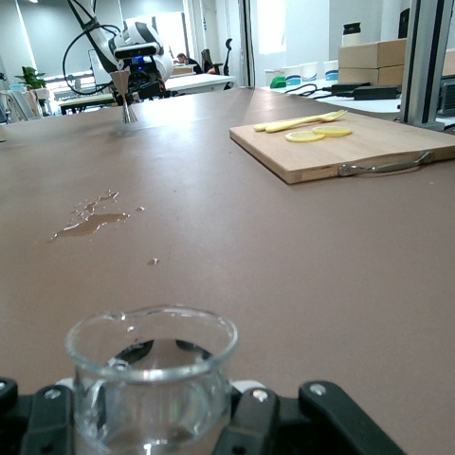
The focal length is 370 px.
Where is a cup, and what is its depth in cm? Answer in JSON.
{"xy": [153, 389], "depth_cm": 11.2}
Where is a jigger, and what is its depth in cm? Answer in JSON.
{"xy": [118, 76], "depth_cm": 88.5}
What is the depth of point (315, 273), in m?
0.256
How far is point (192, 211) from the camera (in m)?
0.391
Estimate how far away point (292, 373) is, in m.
0.180
